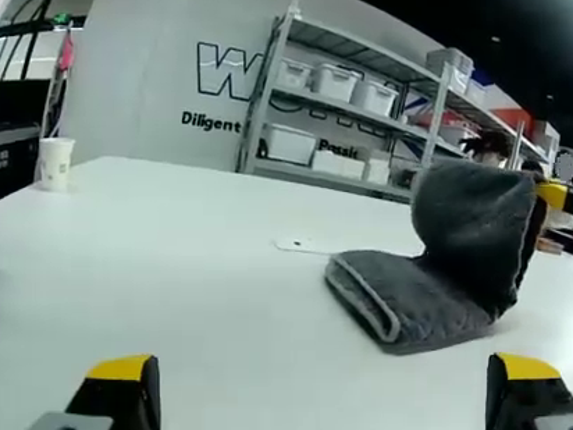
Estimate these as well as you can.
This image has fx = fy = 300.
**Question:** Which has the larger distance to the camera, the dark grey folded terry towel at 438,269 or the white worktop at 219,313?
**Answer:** Probably the dark grey folded terry towel.

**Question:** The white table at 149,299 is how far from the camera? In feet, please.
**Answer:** Roughly 0.7 feet from the viewpoint.

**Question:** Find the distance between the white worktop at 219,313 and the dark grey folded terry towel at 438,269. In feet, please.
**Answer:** It's about 0.9 feet.

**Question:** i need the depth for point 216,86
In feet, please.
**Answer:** 7.8 feet from the camera.

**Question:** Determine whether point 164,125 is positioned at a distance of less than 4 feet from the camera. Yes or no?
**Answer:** no

